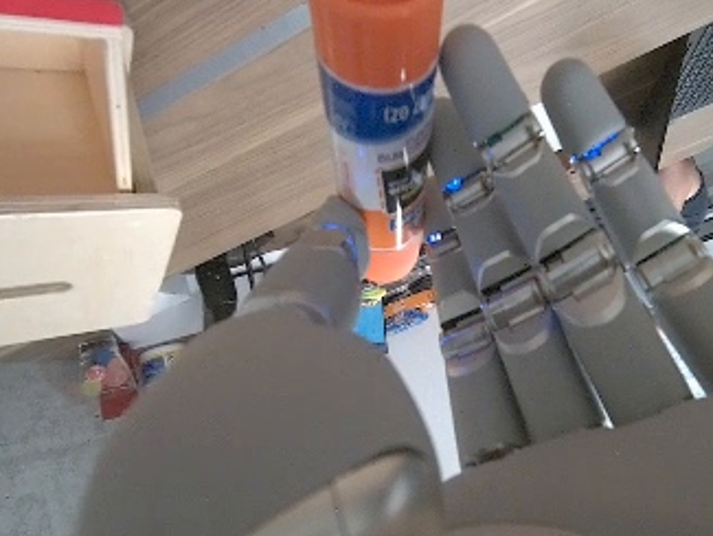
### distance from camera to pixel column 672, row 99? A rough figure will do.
Approx. 56 cm

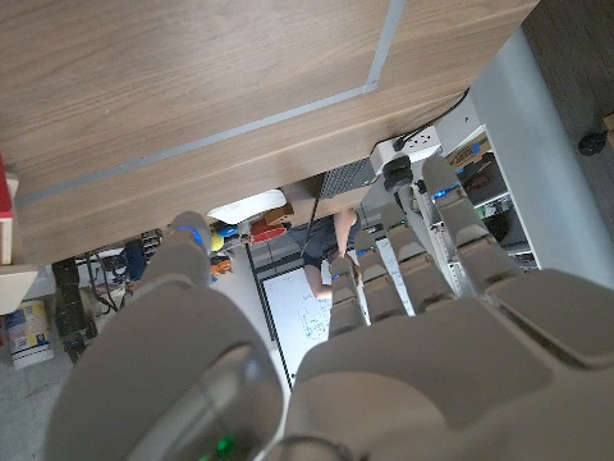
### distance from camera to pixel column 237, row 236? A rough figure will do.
Approx. 111 cm

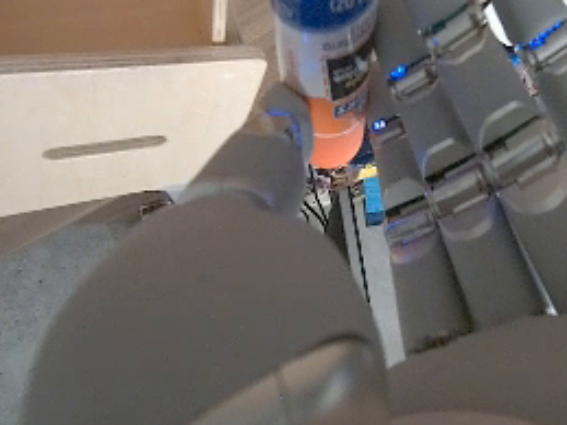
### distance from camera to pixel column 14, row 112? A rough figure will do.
Approx. 24 cm

